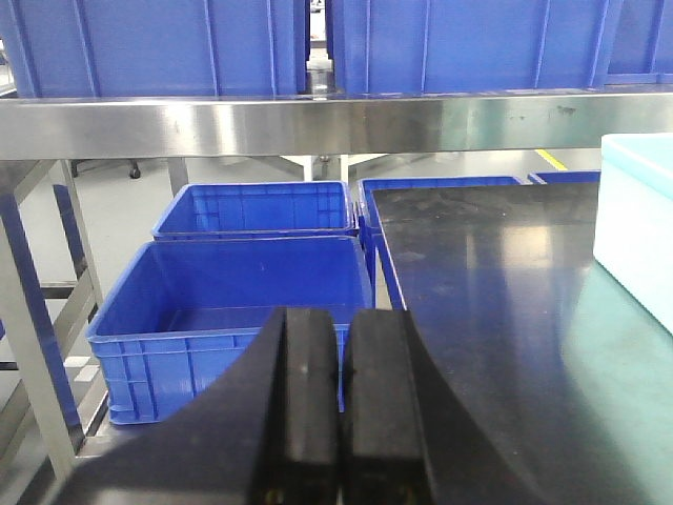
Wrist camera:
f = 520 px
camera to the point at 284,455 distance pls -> 0.081 meters
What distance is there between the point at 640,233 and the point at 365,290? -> 0.599 meters
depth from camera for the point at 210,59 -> 0.585 meters
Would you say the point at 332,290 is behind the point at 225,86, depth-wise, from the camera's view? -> yes
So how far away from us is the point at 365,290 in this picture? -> 0.933 meters
